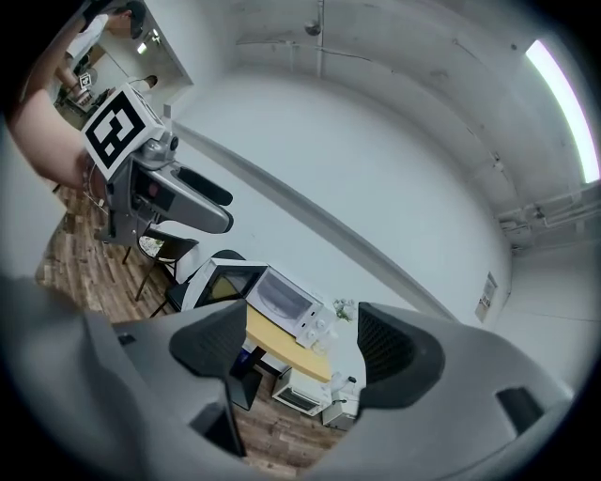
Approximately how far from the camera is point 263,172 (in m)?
1.16

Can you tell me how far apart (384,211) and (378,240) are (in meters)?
0.24

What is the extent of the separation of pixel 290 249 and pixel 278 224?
0.24m

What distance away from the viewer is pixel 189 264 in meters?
1.17

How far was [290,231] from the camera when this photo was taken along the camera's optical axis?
120.2 centimetres

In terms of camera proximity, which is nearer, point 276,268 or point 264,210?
point 276,268

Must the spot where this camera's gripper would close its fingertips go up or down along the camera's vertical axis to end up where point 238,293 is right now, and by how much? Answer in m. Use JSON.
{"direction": "down", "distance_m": 0.217}

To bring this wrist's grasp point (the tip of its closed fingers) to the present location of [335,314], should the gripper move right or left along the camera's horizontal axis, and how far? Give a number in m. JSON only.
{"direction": "right", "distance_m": 0.181}

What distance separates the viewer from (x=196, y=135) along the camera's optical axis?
1353 mm

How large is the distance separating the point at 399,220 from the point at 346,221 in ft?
1.54

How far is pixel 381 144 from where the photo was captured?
114.7 cm

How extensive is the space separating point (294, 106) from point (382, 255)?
5.750 feet

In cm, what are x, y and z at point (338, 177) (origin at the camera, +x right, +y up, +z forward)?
(31.9, 48.1, 109.6)

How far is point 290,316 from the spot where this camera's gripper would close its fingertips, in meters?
0.78

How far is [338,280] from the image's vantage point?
1133 mm

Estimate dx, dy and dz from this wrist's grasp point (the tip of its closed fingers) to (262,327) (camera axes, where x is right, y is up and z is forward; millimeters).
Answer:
(-170, -383, 486)

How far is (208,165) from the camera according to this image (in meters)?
1.33

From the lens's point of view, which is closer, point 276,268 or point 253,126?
point 276,268

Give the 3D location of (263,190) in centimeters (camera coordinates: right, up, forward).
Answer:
(-33.8, 42.2, 126.2)

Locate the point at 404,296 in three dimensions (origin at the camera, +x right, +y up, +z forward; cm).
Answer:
(98.2, -57.2, 109.5)

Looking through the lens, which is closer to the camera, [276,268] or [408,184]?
[276,268]

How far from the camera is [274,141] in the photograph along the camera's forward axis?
117.2 cm

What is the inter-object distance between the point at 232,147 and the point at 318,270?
141.6 centimetres

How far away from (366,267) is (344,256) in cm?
22.8

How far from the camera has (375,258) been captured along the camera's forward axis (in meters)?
1.15
